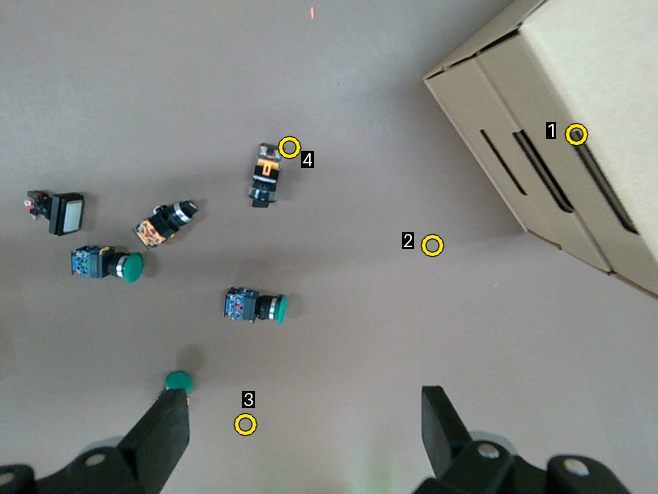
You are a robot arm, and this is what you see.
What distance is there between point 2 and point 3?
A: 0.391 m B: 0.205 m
A: 0.391 m
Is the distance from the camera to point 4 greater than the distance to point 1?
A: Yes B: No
A: Yes
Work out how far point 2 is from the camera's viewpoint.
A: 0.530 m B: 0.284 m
A: 0.530 m
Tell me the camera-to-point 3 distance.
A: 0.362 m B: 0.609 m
B: 0.609 m
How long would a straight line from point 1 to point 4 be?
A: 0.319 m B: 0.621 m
A: 0.319 m
